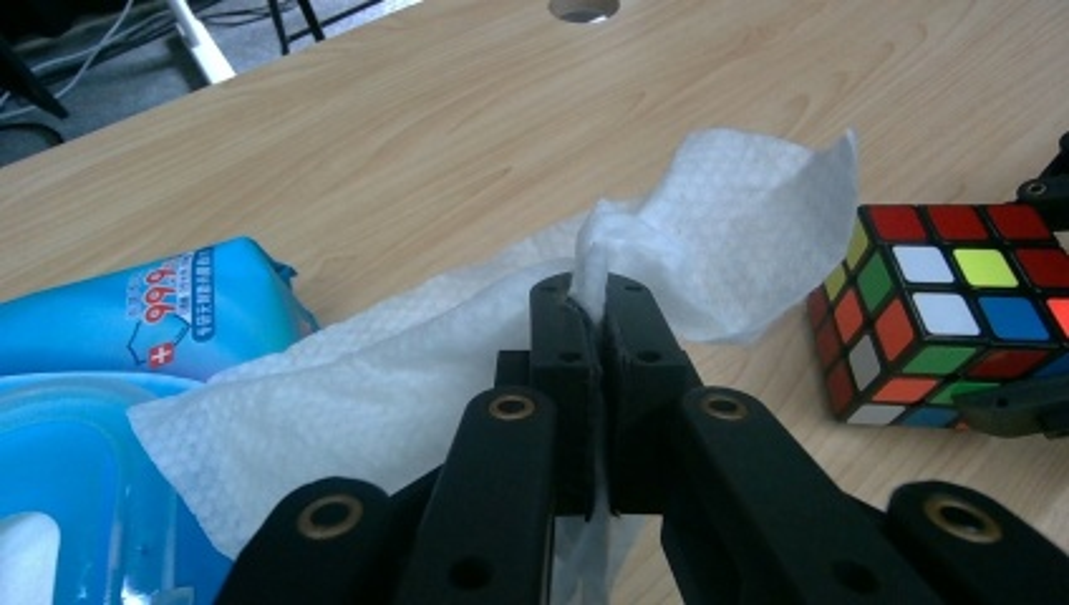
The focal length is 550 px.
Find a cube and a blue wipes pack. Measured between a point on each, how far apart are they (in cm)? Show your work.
Cube: pixel (946, 308), depth ≈ 15.6 cm
Blue wipes pack: pixel (152, 308), depth ≈ 15.9 cm
Gap in the image plane ≈ 23.1 cm
Depth gap = 15.9 - 15.6 = 0.3 cm
Total distance = √(gap in the image plane² + depth gap²) = √(23.1² + 0.3²) = 23.1 cm
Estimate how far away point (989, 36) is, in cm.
33.3
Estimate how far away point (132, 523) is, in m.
0.12
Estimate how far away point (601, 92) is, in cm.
32.1
